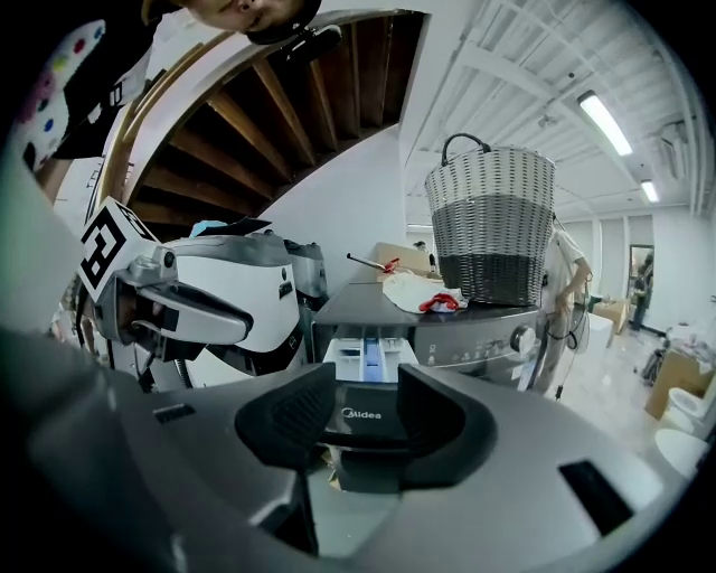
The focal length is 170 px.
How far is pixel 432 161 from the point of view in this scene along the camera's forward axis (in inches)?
87.94

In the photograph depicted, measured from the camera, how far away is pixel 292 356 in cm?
65.1

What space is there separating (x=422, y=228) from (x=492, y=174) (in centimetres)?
562.7

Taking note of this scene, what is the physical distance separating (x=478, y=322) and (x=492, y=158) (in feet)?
1.299

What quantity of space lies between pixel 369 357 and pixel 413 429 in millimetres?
214

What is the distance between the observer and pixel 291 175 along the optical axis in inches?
58.57

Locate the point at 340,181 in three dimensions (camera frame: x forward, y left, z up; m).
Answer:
(1.595, 0.217, 1.055)

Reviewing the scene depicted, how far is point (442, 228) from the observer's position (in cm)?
48.7

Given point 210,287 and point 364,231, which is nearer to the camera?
point 210,287

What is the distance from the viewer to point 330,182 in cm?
159.0

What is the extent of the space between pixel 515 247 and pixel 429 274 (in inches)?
49.13

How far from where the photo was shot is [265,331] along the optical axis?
508 millimetres

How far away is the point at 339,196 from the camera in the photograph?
163.0cm

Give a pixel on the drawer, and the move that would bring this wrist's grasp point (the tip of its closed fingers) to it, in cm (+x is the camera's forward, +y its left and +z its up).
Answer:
(365,360), offset (16.5, -1.3, -8.0)

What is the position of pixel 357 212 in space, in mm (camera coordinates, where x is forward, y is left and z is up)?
(1680, 42, 741)

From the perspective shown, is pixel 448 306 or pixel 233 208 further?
pixel 233 208

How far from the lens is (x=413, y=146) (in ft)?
5.569

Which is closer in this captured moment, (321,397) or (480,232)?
(321,397)
